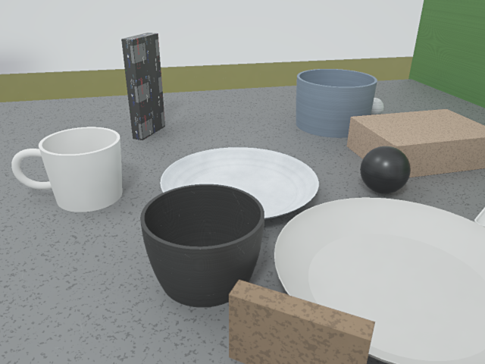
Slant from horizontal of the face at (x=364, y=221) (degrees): 34
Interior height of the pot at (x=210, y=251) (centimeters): 7.2
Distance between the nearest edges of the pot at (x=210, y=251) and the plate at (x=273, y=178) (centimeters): 2.1
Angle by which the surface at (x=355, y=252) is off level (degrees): 0
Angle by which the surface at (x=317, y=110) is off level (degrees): 88
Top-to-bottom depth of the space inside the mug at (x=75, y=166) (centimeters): 8.0
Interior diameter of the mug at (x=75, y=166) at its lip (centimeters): 9.2
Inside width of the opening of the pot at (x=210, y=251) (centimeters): 11.0
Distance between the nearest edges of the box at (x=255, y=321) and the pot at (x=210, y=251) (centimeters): 3.4
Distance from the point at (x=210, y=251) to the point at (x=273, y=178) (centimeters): 29.3
